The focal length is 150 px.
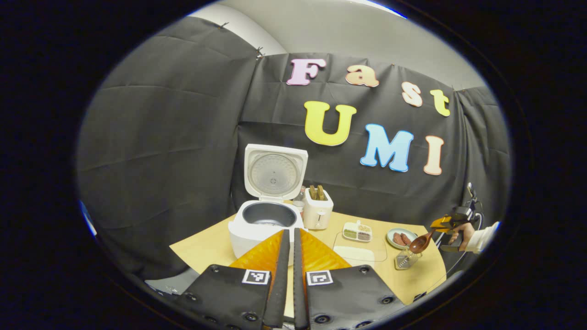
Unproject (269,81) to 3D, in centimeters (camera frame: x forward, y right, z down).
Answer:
(103.1, -21.0, -83.8)

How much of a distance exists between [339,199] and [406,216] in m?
0.573

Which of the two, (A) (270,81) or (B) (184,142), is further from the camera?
(A) (270,81)

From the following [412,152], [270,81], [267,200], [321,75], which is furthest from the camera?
[270,81]

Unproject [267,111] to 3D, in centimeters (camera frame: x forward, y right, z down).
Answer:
(105.6, -21.1, -50.2)

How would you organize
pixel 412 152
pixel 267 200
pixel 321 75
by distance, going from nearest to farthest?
1. pixel 267 200
2. pixel 412 152
3. pixel 321 75

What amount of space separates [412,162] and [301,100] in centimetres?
94.7

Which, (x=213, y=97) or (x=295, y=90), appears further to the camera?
(x=295, y=90)

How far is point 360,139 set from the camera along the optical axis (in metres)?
0.875

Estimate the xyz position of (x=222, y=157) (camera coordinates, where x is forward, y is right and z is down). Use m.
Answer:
(1.001, -0.537, -0.087)

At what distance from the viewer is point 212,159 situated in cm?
92.8

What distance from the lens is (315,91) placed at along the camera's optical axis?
0.929 m

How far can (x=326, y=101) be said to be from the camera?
0.914 m

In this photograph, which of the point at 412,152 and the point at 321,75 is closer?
the point at 412,152

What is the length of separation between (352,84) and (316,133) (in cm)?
51.4

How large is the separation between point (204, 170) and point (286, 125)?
689mm

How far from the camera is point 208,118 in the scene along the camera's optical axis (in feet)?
2.692

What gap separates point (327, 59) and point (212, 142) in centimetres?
115.3

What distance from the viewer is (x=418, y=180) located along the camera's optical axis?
2.496 ft

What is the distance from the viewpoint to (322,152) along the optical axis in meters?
0.973

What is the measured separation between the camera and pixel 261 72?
1.041m

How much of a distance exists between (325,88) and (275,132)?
0.530 metres

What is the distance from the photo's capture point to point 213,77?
28.20 inches
